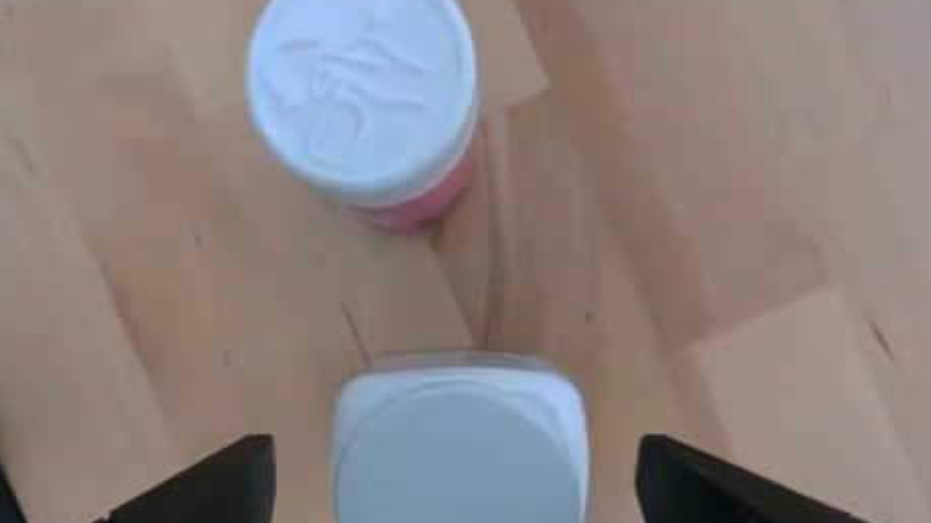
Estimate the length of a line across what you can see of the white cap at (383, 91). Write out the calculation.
True size ≈ 3.7 cm
Edge pixels: (249, 91), (476, 91)
Size in the image = 476 - 249 = 227 px
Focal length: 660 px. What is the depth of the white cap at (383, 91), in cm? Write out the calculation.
Distance from the camera = focal length · true size / size in the image = 660 · 3.7 / 227 = 10.8 cm
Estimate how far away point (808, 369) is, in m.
0.176
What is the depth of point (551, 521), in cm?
10.2
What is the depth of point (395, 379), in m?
0.123
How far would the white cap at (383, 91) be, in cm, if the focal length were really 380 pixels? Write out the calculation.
Distance from the camera = focal length · true size / size in the image = 380 · 3.7 / 227 = 6.2 cm
